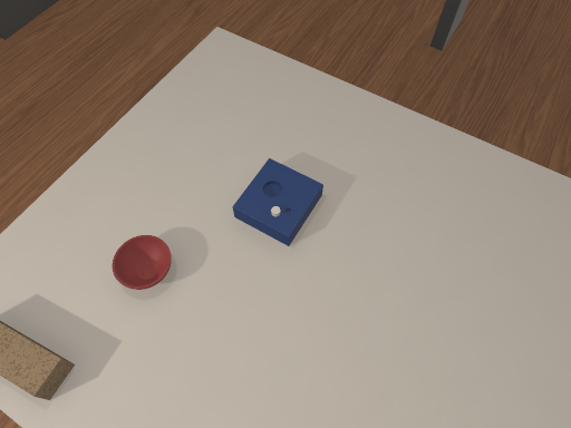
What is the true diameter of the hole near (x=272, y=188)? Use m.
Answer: 0.04 m
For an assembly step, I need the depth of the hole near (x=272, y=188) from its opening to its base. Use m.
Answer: 0.01 m
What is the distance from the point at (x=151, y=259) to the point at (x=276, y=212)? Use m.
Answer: 0.24 m
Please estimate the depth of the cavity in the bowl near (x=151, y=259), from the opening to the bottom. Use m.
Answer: 0.04 m
